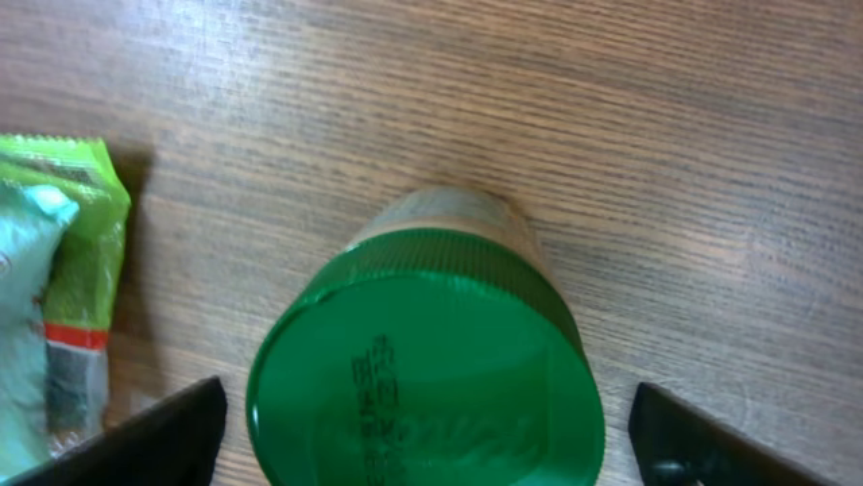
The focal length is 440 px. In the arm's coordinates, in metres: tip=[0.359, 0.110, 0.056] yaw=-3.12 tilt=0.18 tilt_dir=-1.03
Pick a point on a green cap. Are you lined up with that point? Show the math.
Green cap: pixel (424, 386)
Going straight down, the gripper lands at: (426, 402)
Offset right in the picture: about 0.001 m
Offset up in the picture: about 0.016 m
Picture right, in the arm's axes = (cos(yaw), sin(yaw)) = (cos(-3.12), sin(-3.12)) = (-1.000, -0.022)
Picture up, in the arm's axes = (-sin(yaw), cos(yaw)) = (0.022, -1.000)
Move = offset right * picture right + offset up * picture up = 0.001 * (-1.000, -0.022) + 0.016 * (0.022, -1.000) = (-0.001, -0.016) m
New position = tip + move = (0.359, 0.110) + (-0.001, -0.016) = (0.358, 0.094) m
Distance to move = sqrt((-0.001)^2 + (-0.016)^2) = 0.016 m
Lined up (within 0.02 m)? 0.016 < 0.02, so yes
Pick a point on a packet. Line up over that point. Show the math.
Packet: pixel (61, 162)
Going straight down, the gripper lands at: (426, 402)
Offset right in the picture: about -0.134 m
Offset up in the picture: about 0.044 m
Picture right, in the arm's axes = (cos(yaw), sin(yaw)) = (cos(-3.12), sin(-3.12)) = (-1.000, -0.022)
Picture up, in the arm's axes = (-sin(yaw), cos(yaw)) = (0.022, -1.000)
Move = offset right * picture right + offset up * picture up = -0.134 * (-1.000, -0.022) + 0.044 * (0.022, -1.000) = (0.135, -0.041) m
New position = tip + move = (0.359, 0.110) + (0.135, -0.041) = (0.494, 0.069) m
Distance to move = sqrt(0.135^2 + (-0.041)^2) = 0.141 m
Already lined up (within 0.02 m)? 0.141 >= 0.02, so no
